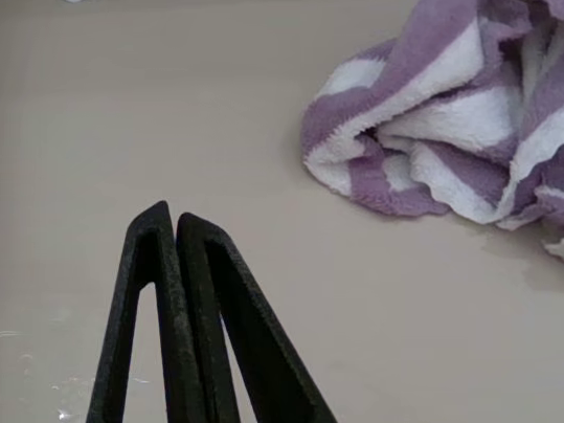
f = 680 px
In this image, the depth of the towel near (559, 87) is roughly 31 cm.
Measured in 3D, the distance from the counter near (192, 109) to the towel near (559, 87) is 16 cm.
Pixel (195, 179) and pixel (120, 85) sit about 8 cm from each other.
